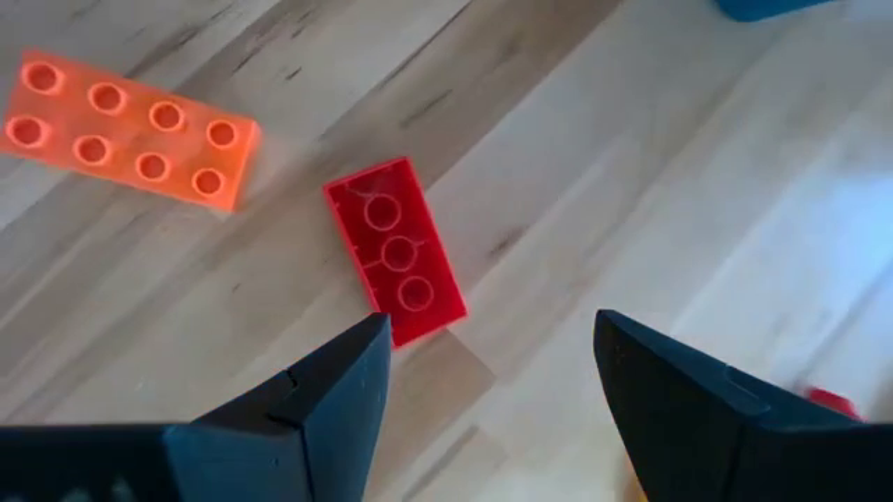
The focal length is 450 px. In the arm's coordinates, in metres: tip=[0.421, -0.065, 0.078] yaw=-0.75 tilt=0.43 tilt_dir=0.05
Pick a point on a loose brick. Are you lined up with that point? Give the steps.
Loose brick: at (395, 250)
Spot straight below the gripper: (431, 292)
Gap right in the picture ≈ -0.014 m
Gap up in the picture ≈ 0.016 m
Picture right, in the arm's axes = (cos(yaw), sin(yaw)) = (cos(-0.75), sin(-0.75)) = (0.732, -0.682)
Picture up, in the arm's axes = (-sin(yaw), cos(yaw)) = (0.682, 0.732)
Move = gap right × picture right + gap up × picture up = -0.014 × (0.732, -0.682) + 0.016 × (0.682, 0.732) = (0.001, 0.021) m
Target = tip + move = (0.421, -0.065) + (0.001, 0.021) = (0.422, -0.044) m
Length of the move = √(0.001² + 0.021²) = 0.021 m
Lined up (within 0.02 m)? 0.021 ≥ 0.02, so no
